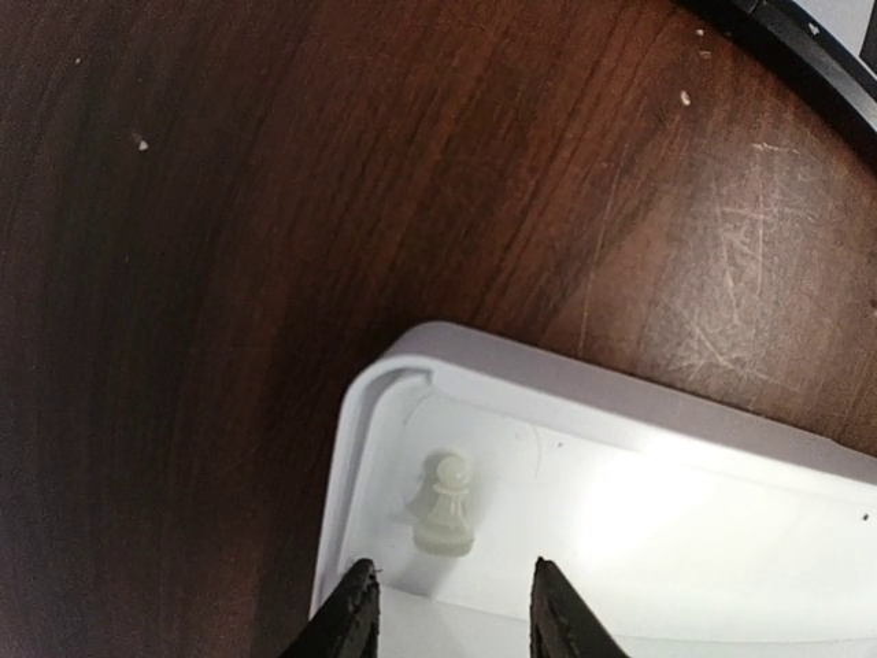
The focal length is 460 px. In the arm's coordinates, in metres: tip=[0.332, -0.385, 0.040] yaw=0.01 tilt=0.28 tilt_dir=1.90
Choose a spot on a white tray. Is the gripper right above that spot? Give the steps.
White tray: at (710, 528)
Where the gripper would land: (464, 521)
Offset right in the picture: about 0.073 m
Offset up in the picture: about -0.005 m
Picture right, in the arm's axes = (cos(yaw), sin(yaw)) = (cos(0.01), sin(0.01)) = (1.000, 0.010)
Picture up, in the arm's axes = (-sin(yaw), cos(yaw)) = (-0.010, 1.000)
Move = offset right * picture right + offset up * picture up = 0.073 * (1.000, 0.010) + (-0.005) * (-0.010, 1.000) = (0.073, -0.004) m
Target = tip + move = (0.332, -0.385) + (0.073, -0.004) = (0.405, -0.389) m
Length of the move = sqrt(0.073^2 + (-0.004)^2) = 0.073 m
Lined up (within 0.02 m)? 0.073 >= 0.02, so no
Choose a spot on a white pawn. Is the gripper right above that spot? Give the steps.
White pawn: at (443, 533)
Where the gripper would land: (464, 521)
Offset right in the picture: about -0.006 m
Offset up in the picture: about -0.004 m
Picture right, in the arm's axes = (cos(yaw), sin(yaw)) = (cos(0.01), sin(0.01)) = (1.000, 0.010)
Picture up, in the arm's axes = (-sin(yaw), cos(yaw)) = (-0.010, 1.000)
Move = offset right * picture right + offset up * picture up = -0.006 * (1.000, 0.010) + (-0.004) * (-0.010, 1.000) = (-0.006, -0.004) m
Target = tip + move = (0.332, -0.385) + (-0.006, -0.004) = (0.326, -0.389) m
Length of the move = sqrt((-0.006)^2 + (-0.004)^2) = 0.007 m
Lined up (within 0.02 m)? 0.007 < 0.02, so yes
